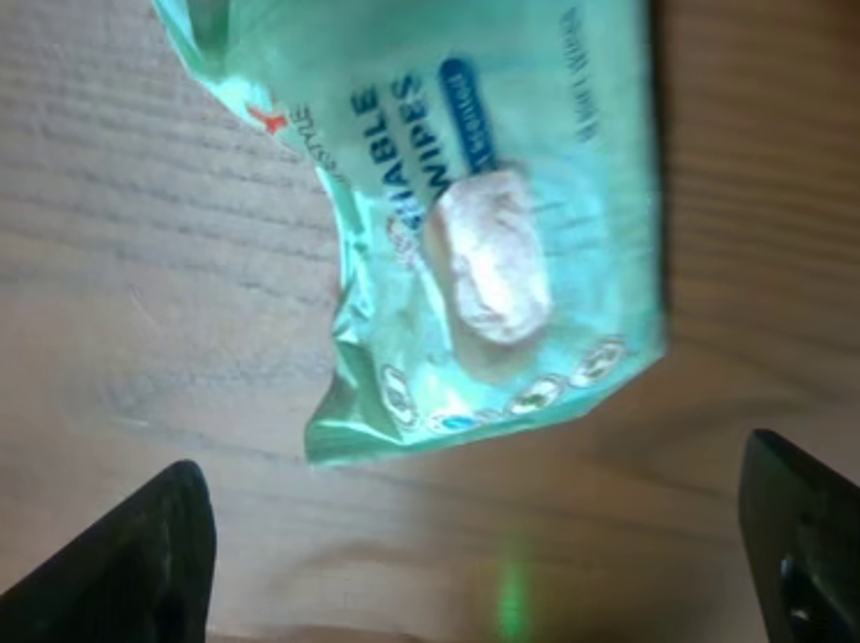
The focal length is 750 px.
Estimate how much forward motion is left before the fingertips draw level with the mint-green plastic pouch seen at (418,40). (in centimeters) -> approx. 4.0 centimeters
Gripper aimed at the mint-green plastic pouch seen at (418,40), within 3 centimeters? (Y/N) -> N
